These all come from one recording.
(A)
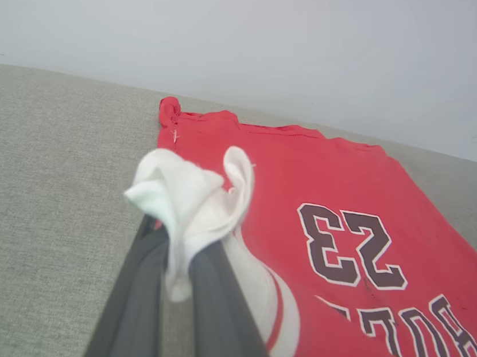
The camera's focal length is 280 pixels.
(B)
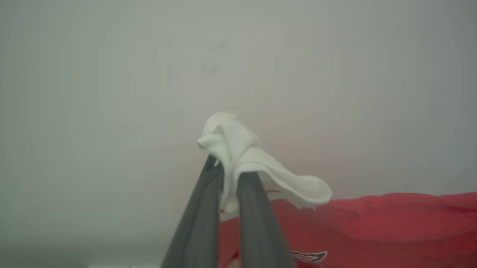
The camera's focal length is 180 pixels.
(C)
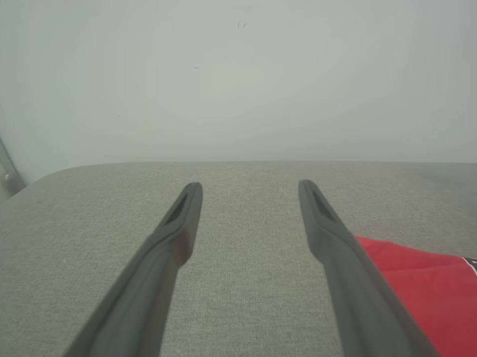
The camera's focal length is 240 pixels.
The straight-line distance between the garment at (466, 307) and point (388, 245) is 8.3cm.
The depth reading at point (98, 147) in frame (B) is 29.3cm.
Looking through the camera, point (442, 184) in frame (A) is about 43.8cm away.
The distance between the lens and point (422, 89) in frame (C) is 57.2cm.
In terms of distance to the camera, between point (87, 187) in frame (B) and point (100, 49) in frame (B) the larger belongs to point (87, 187) in frame (B).
